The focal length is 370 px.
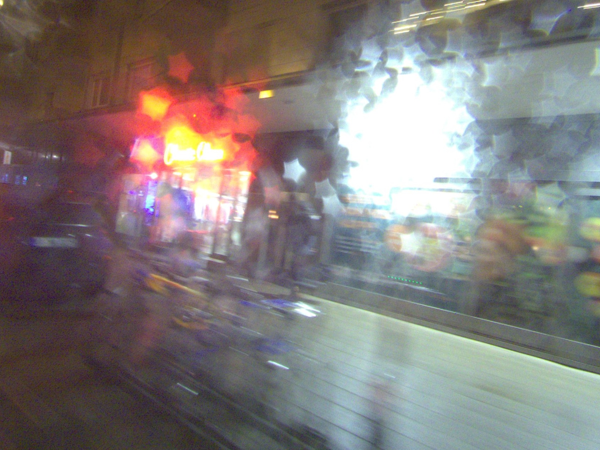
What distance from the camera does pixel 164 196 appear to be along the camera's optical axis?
11.8 metres

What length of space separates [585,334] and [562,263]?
943 mm

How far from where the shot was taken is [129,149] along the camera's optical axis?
13.1 metres

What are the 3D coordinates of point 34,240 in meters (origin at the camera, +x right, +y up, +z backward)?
(-3.32, -0.19, -4.77)

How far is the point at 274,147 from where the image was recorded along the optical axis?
8.80 metres

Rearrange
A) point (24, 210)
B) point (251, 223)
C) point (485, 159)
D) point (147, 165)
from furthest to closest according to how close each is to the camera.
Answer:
point (147, 165) > point (251, 223) > point (485, 159) > point (24, 210)

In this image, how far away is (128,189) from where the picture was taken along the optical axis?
1336cm

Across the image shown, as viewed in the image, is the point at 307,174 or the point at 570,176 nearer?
the point at 570,176

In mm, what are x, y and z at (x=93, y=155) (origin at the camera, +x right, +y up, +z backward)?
(-8029, 2583, -14812)

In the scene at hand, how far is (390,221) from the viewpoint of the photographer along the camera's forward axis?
676 centimetres

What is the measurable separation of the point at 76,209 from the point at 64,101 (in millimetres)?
13960

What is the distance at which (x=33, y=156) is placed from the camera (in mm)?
19211

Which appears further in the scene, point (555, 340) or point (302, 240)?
point (302, 240)

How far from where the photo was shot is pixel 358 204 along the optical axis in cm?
724

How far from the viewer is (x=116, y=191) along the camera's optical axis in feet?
43.6

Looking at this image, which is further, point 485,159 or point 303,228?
point 303,228

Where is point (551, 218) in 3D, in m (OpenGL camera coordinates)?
(3.65, 0.10, -5.23)

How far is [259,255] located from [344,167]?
2948 mm

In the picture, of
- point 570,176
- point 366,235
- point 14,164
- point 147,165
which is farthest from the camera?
point 14,164

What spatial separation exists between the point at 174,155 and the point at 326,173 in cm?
539

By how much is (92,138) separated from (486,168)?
545 inches

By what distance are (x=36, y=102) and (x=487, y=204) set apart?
20350mm

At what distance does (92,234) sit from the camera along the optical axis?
207 inches
